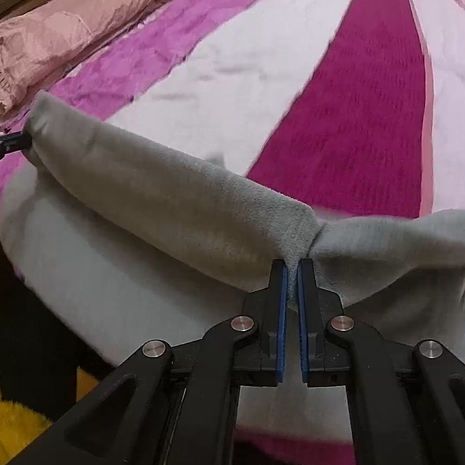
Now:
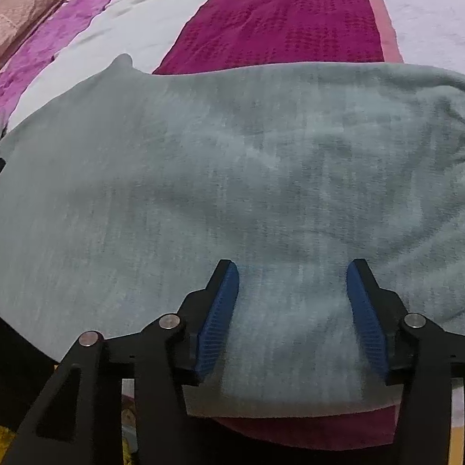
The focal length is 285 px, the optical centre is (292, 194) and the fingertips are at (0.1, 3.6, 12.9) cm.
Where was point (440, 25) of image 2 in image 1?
out of view
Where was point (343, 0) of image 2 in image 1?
[401, 150]
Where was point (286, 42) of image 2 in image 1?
[353, 192]
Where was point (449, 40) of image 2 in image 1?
out of view
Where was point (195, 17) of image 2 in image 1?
[277, 130]
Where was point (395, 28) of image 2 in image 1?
[436, 192]
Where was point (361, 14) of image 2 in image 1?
[413, 171]
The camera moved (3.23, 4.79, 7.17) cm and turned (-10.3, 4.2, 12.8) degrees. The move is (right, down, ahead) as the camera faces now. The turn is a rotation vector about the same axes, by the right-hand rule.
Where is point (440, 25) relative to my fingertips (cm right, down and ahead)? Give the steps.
Same point in image 1: out of view, so can't triangulate
Depth by eye ≈ 17.3 cm
Right of the camera ≈ 11.6 cm
Down from the camera ≈ -13.3 cm
From the fingertips = (right, down, depth) − fingertips = (11.6, -13.3, 17.3) − (0.1, 3.6, 12.9) = (11.5, -16.9, 4.4) cm
Between the fingers? no
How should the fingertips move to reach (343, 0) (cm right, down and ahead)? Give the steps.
Same point in image 1: (401, 150)
Lens distortion: too large to triangulate
Depth by eye ≈ 20.4 cm
Right of the camera ≈ 4.5 cm
Down from the camera ≈ -16.9 cm
From the fingertips = (right, down, depth) − fingertips = (4.5, -16.9, 20.4) − (0.1, 3.6, 12.9) = (4.4, -20.5, 7.5) cm
Between the fingers? no
